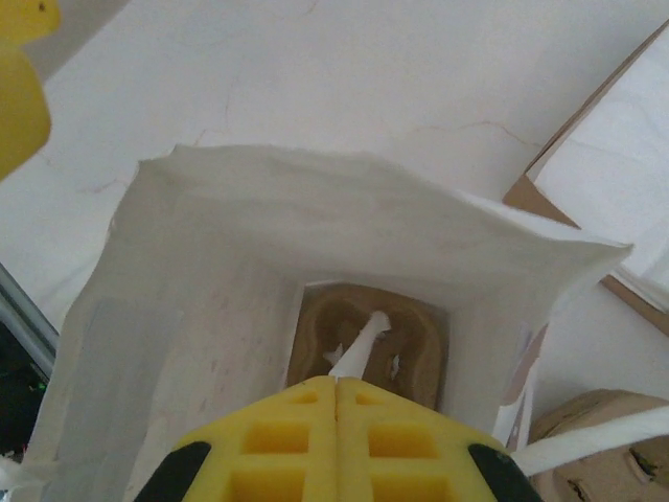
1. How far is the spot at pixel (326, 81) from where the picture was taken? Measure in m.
roughly 0.404 m
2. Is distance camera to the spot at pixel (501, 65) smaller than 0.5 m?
yes
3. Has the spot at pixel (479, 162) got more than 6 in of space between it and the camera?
yes
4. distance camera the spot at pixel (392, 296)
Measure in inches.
roughly 11.8 in
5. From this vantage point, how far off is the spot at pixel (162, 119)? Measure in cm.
roughly 41.9 cm
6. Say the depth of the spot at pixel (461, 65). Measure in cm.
roughly 38.9 cm
